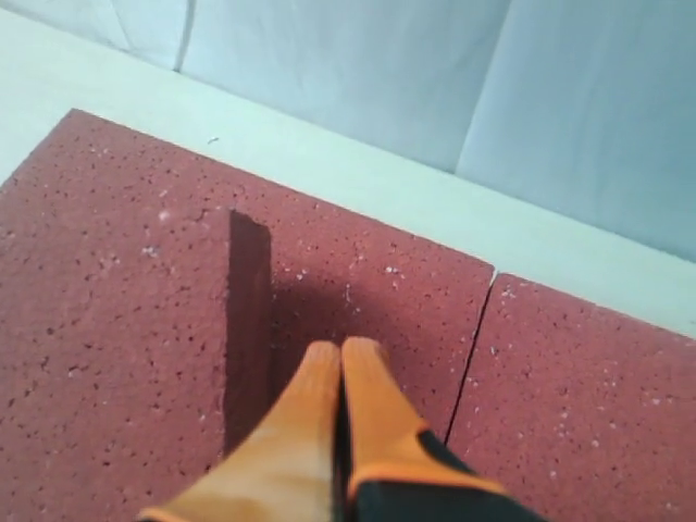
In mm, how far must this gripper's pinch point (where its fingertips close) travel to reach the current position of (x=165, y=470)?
75

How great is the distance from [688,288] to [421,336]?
176mm

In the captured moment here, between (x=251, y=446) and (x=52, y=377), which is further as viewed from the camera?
(x=52, y=377)

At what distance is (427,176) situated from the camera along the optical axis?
337mm

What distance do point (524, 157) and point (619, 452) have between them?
17.5cm

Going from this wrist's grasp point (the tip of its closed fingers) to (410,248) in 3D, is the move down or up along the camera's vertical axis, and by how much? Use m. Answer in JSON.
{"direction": "up", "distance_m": 0.027}

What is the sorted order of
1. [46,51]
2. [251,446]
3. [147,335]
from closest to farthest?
[251,446], [147,335], [46,51]

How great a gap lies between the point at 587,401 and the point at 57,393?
0.644 ft

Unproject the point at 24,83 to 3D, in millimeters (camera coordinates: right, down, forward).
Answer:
(-214, -104, 360)

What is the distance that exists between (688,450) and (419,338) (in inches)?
4.44

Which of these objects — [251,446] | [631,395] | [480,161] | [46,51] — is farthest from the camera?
[46,51]

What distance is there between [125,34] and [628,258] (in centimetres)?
37.5

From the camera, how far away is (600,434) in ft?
0.705

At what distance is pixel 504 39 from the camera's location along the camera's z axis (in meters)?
0.273

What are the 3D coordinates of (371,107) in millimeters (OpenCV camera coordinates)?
(16, -86, 348)

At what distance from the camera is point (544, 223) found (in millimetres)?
322

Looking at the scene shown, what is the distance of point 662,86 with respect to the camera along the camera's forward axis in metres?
0.256

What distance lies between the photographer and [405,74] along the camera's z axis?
1.039ft

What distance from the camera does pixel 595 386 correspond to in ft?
0.736

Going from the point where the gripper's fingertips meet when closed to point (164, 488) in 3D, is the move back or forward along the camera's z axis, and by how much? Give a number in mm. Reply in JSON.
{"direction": "forward", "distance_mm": 38}

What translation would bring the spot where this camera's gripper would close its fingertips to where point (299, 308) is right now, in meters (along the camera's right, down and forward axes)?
(-0.020, -0.001, 0.117)

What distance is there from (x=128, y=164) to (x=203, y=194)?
4.3cm

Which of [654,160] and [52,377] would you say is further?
[654,160]

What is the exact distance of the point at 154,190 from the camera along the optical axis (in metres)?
0.265

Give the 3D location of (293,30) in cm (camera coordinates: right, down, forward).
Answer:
(-3.3, -12.8, 33.0)

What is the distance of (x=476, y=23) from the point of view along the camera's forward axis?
272 millimetres
